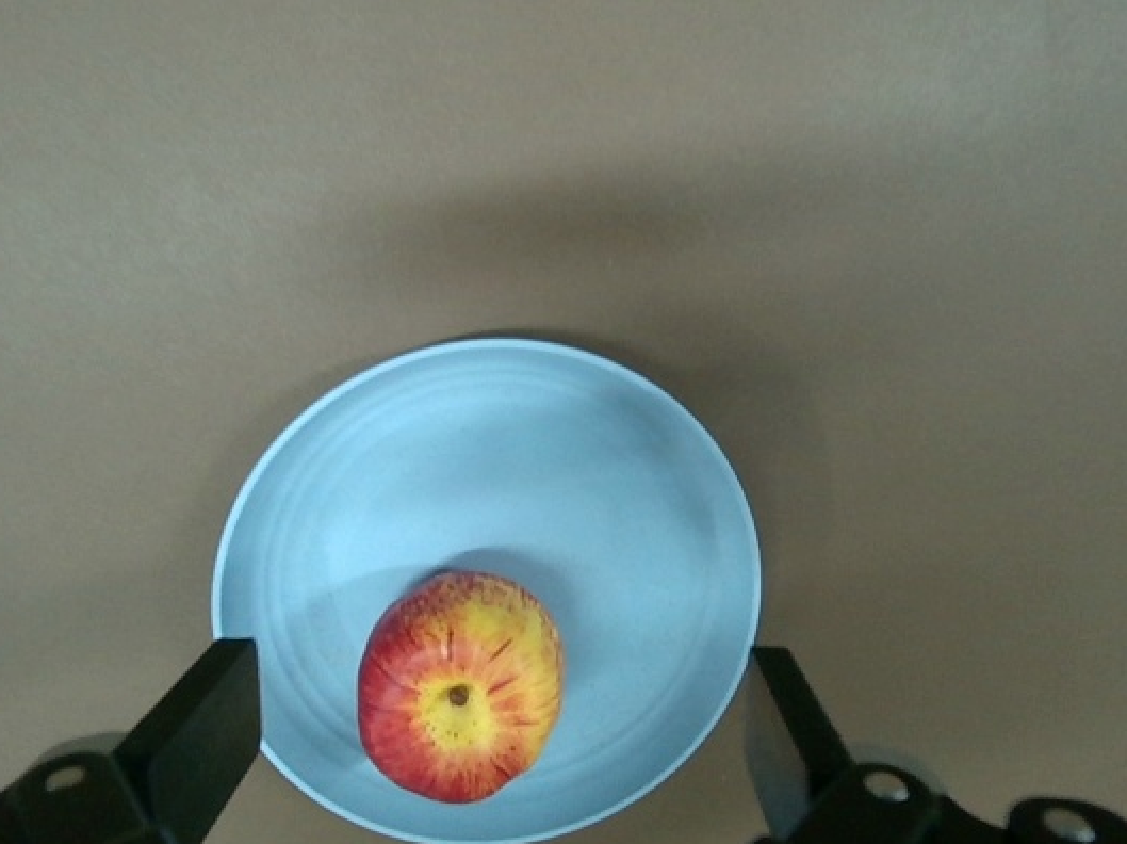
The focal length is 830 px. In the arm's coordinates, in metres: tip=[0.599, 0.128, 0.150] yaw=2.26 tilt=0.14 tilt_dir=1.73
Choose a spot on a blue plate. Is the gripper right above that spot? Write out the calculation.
Blue plate: at (533, 463)
Where the gripper would land: (480, 485)
Error right in the image ~ 0.020 m
Error up in the image ~ 0.007 m
Image right, in the arm's axes = (cos(yaw), sin(yaw)) = (cos(2.26), sin(2.26)) = (-0.636, 0.772)
Image up, in the arm's axes = (-sin(yaw), cos(yaw)) = (-0.772, -0.636)
Move = error right * image right + error up * image up = 0.020 * (-0.636, 0.772) + 0.007 * (-0.772, -0.636) = (-0.018, 0.011) m
Target = tip + move = (0.599, 0.128) + (-0.018, 0.011) = (0.581, 0.139) m
Length of the move = sqrt((-0.018)**2 + 0.011**2) = 0.021 m
Lined up (within 0.02 m)? 0.021 >= 0.02, so no
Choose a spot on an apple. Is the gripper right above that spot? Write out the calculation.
Apple: at (461, 666)
Where the gripper would land: (480, 485)
Error right in the image ~ -0.010 m
Error up in the image ~ -0.044 m
Image right, in the arm's axes = (cos(yaw), sin(yaw)) = (cos(2.26), sin(2.26)) = (-0.636, 0.772)
Image up, in the arm's axes = (-sin(yaw), cos(yaw)) = (-0.772, -0.636)
Move = error right * image right + error up * image up = -0.010 * (-0.636, 0.772) + (-0.044) * (-0.772, -0.636) = (0.040, 0.020) m
Target = tip + move = (0.599, 0.128) + (0.040, 0.020) = (0.639, 0.148) m
Length of the move = sqrt(0.040**2 + 0.020**2) = 0.045 m
Lined up (within 0.02 m)? 0.045 >= 0.02, so no
